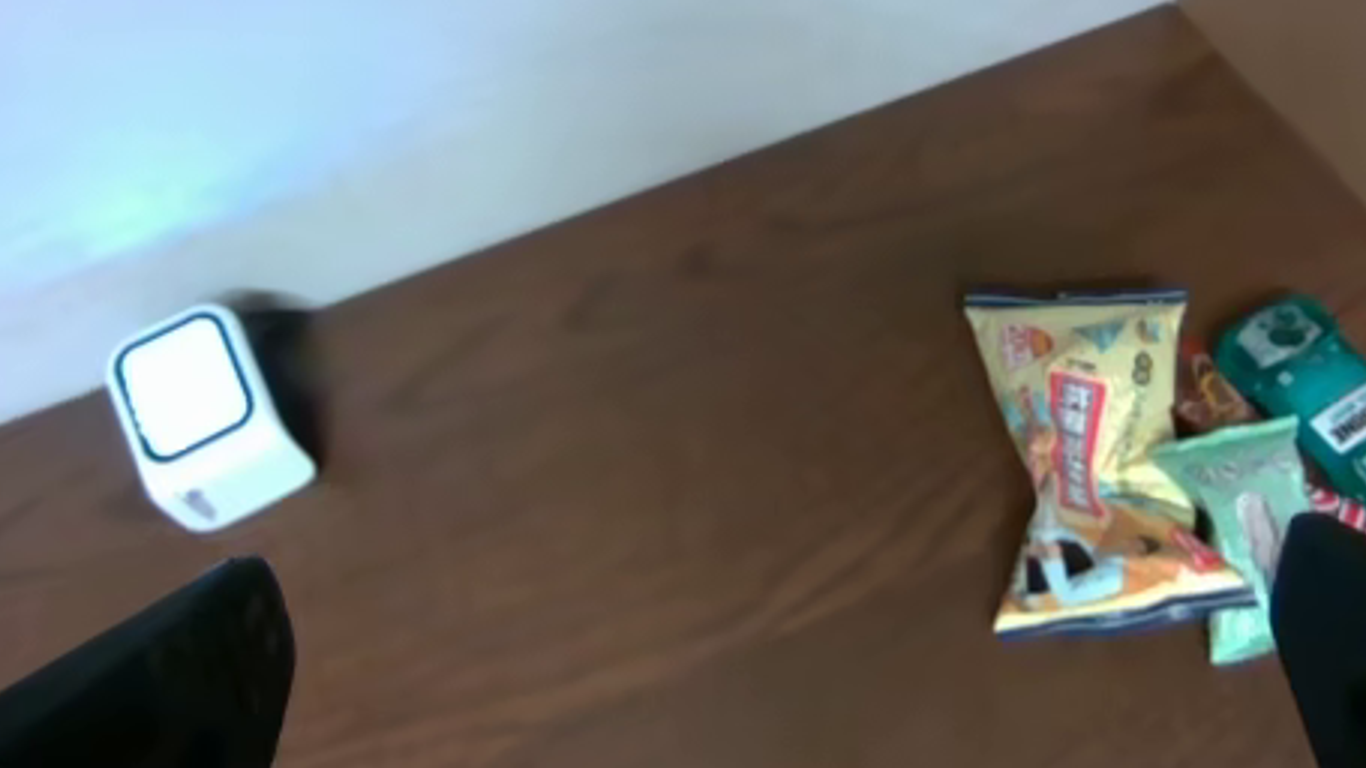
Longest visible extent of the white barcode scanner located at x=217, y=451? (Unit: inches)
5.3
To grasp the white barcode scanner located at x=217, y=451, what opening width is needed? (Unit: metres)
0.090
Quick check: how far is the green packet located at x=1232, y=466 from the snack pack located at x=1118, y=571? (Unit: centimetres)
9.8
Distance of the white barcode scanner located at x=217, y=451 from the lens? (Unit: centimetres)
59.9
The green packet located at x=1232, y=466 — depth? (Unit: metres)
0.558
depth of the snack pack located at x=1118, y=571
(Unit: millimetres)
527
